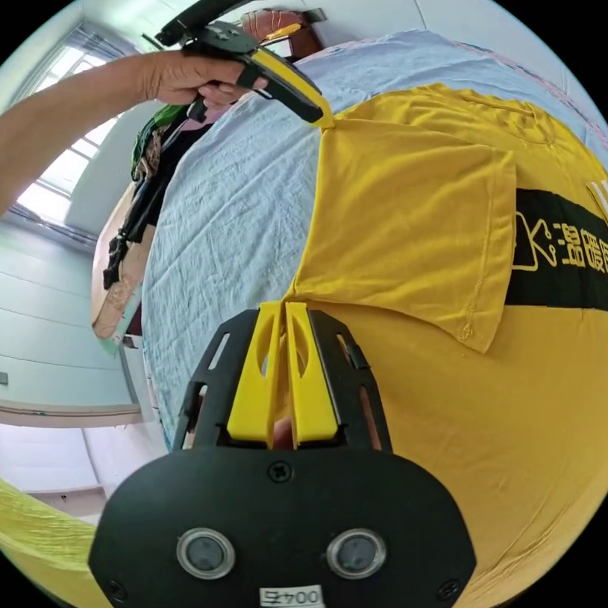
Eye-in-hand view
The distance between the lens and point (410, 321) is 5.7 in.
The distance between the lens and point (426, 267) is 5.8 in.
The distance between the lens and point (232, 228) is 9.8 in.
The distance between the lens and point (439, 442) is 4.5 in.
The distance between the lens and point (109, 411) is 51.6 in.
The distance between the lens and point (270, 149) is 10.4 in.
